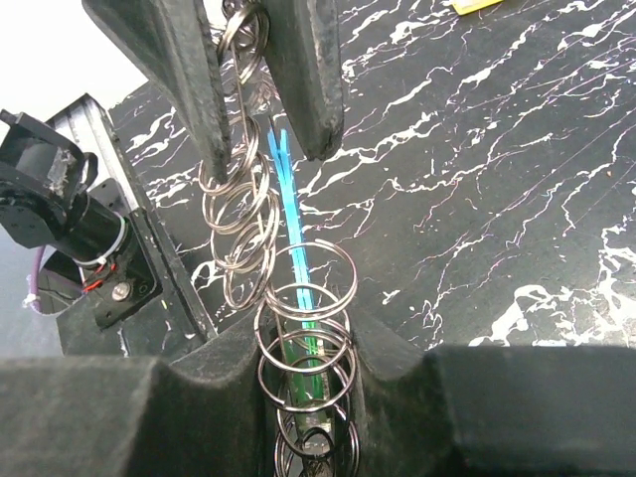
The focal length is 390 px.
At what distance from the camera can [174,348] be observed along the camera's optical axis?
0.339m

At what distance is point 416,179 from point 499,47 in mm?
180

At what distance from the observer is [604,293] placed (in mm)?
255

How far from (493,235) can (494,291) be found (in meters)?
0.047

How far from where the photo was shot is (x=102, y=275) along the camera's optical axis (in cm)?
39.3

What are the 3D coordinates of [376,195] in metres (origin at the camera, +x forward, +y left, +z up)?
(0.350, -0.051, 0.042)

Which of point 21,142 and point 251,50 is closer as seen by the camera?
point 251,50

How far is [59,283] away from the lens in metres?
0.420

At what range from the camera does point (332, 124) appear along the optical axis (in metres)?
0.081

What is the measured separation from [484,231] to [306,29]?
26.3 centimetres

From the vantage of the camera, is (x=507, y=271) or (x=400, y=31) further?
(x=400, y=31)

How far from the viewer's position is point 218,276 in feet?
1.176

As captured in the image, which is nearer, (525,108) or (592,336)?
(592,336)

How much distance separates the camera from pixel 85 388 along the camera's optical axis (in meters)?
0.032

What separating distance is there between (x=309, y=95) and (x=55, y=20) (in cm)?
62.0

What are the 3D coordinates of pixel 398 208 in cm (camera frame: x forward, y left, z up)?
(33.6, -6.9, 2.9)

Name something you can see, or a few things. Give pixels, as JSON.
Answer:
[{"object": "keyring", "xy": [303, 288]}, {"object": "green-headed key", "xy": [309, 386]}]

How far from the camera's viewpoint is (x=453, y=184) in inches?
13.03
